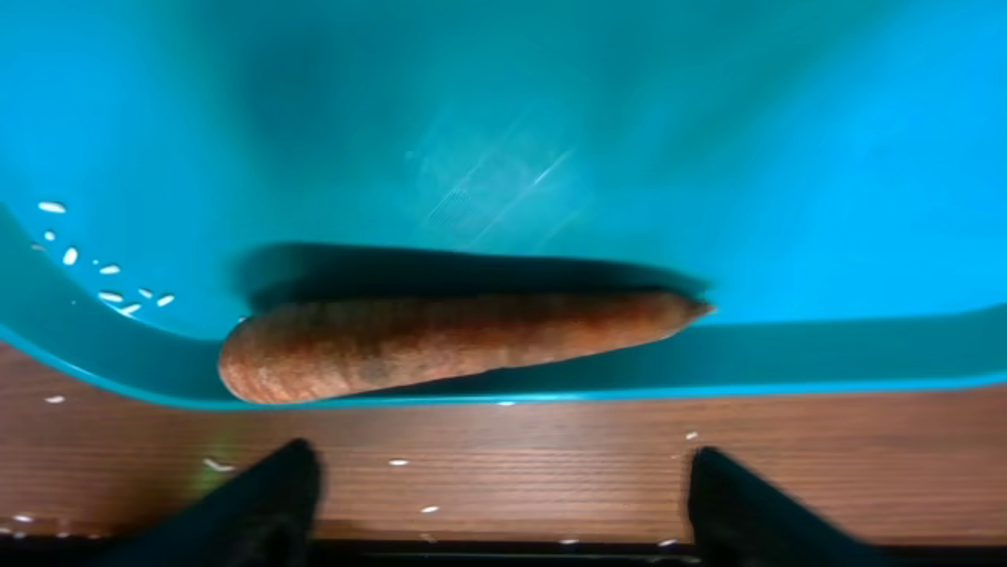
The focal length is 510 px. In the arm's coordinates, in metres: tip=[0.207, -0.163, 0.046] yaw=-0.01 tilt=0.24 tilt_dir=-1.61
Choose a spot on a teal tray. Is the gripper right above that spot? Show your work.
Teal tray: pixel (740, 150)
Spot straight below the gripper: (504, 315)
Error right in the image: about 0.052 m
Error up in the image: about 0.039 m
Image right, in the arm's axes = (cos(yaw), sin(yaw)) = (cos(-0.01), sin(-0.01)) = (1.000, -0.010)
Image up, in the arm's axes = (-sin(yaw), cos(yaw)) = (0.010, 1.000)
Move = error right * image right + error up * image up = 0.052 * (1.000, -0.010) + 0.039 * (0.010, 1.000) = (0.052, 0.038) m
New position = tip + move = (0.207, -0.163) + (0.052, 0.038) = (0.259, -0.125) m
Distance to move = sqrt(0.052^2 + 0.038^2) = 0.064 m
Lined up (within 0.02 m)? 0.064 >= 0.02, so no
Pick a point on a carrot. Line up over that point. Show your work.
Carrot: pixel (317, 352)
Spot straight below the gripper: (504, 315)
Error right in the image: about -0.045 m
Error up in the image: about -0.005 m
Image right, in the arm's axes = (cos(yaw), sin(yaw)) = (cos(-0.01), sin(-0.01)) = (1.000, -0.010)
Image up, in the arm's axes = (-sin(yaw), cos(yaw)) = (0.010, 1.000)
Move = error right * image right + error up * image up = -0.045 * (1.000, -0.010) + (-0.005) * (0.010, 1.000) = (-0.045, -0.005) m
New position = tip + move = (0.207, -0.163) + (-0.045, -0.005) = (0.162, -0.168) m
Distance to move = sqrt((-0.045)^2 + (-0.005)^2) = 0.045 m
Already lined up (within 0.02 m)? 0.045 >= 0.02, so no
